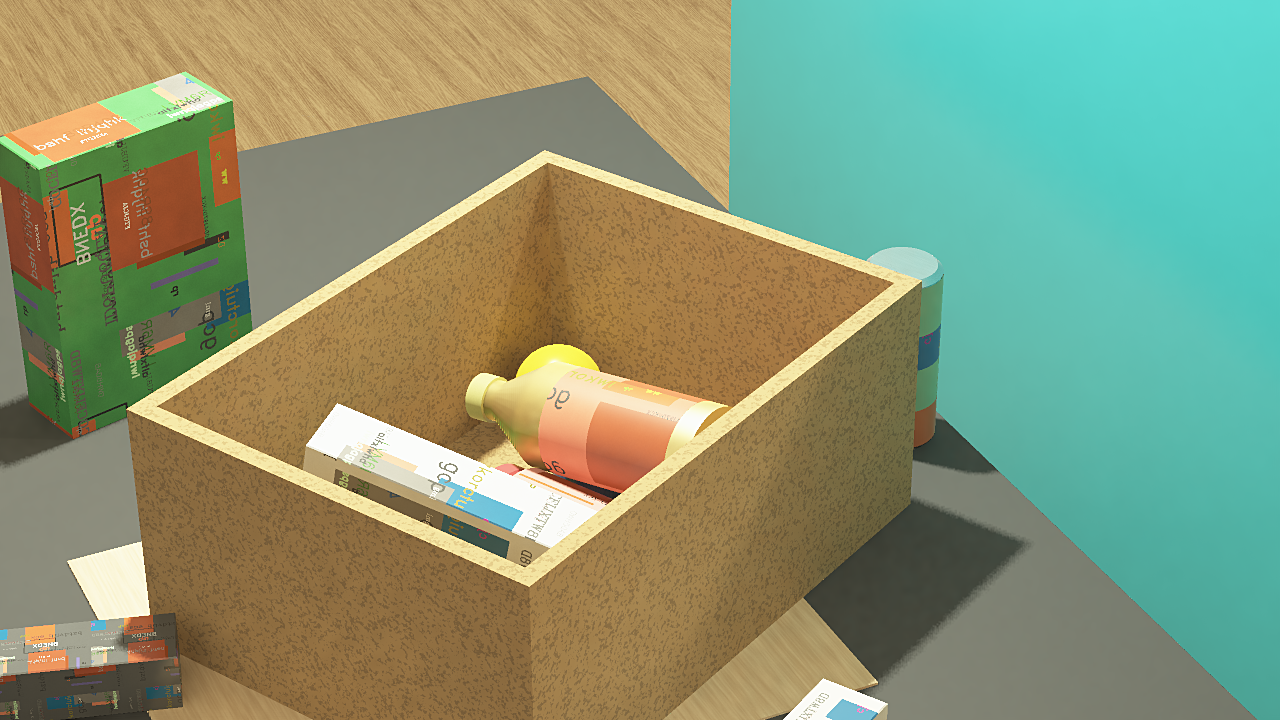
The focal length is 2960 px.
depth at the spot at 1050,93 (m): 2.08
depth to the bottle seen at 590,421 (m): 1.79
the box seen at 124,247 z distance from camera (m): 1.98
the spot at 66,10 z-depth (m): 4.20
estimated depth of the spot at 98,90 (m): 3.99
